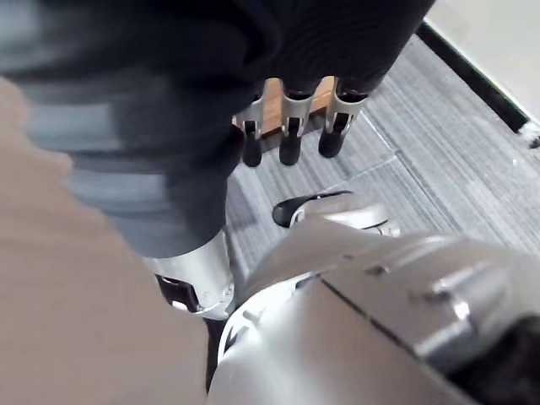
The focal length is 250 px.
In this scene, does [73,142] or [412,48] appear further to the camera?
[412,48]

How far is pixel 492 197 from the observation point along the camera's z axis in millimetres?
564

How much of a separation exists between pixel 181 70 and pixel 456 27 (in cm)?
84.0

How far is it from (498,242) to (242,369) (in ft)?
2.20

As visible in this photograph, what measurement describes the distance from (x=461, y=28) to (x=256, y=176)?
1.964 feet

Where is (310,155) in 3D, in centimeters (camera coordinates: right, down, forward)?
(12.5, -15.0, 67.3)

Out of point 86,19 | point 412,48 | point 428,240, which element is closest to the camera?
point 86,19

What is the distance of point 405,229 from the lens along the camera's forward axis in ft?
1.84

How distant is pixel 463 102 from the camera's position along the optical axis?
26.05 inches

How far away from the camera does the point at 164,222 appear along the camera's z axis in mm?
64

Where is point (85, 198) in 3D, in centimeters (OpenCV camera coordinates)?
(-3.8, -0.3, 5.4)

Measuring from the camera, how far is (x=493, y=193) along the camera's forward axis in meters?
0.57

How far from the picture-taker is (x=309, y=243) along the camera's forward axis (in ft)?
0.33

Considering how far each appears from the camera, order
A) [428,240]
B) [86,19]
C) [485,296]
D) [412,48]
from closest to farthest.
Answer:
[86,19] < [485,296] < [428,240] < [412,48]

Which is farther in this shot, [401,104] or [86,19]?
[401,104]

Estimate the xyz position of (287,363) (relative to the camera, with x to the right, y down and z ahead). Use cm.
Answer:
(0.6, 3.9, 6.5)

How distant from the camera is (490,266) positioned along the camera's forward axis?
0.06 metres

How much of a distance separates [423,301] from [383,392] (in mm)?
21

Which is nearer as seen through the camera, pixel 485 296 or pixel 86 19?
pixel 86 19

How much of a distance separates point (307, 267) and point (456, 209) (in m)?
0.64

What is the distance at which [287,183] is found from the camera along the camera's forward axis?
65.9cm

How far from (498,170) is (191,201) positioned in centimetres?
77.0

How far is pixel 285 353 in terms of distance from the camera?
0.219 feet
